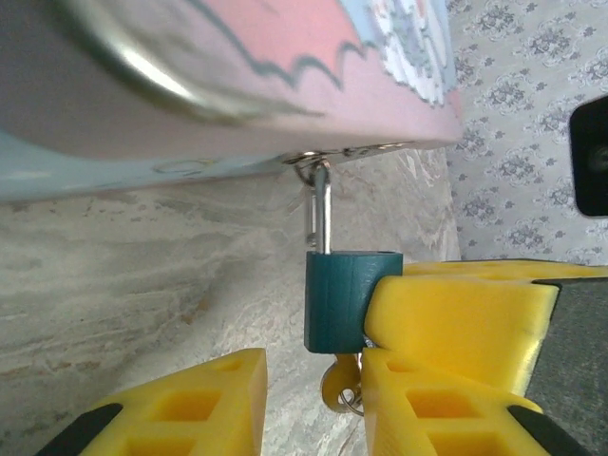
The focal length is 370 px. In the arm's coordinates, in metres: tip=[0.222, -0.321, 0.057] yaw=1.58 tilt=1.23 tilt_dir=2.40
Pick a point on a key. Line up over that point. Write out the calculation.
Key: at (334, 385)
Going straight down, the gripper lands at: (309, 366)
Offset right in the picture ≈ 0.011 m
Offset up in the picture ≈ -0.005 m
Picture right, in the arm's axes = (cos(yaw), sin(yaw)) = (cos(1.58), sin(1.58)) = (-0.009, 1.000)
Picture up, in the arm's axes = (-sin(yaw), cos(yaw)) = (-1.000, -0.009)
Move = offset right × picture right + offset up × picture up = 0.011 × (-0.009, 1.000) + (-0.005) × (-1.000, -0.009) = (0.005, 0.011) m
Goal = tip + move = (0.222, -0.321) + (0.005, 0.011) = (0.227, -0.310) m
Distance to move = √(0.005² + 0.011²) = 0.012 m
Lined up to begin with (within 0.02 m)? 0.012 < 0.02, so yes
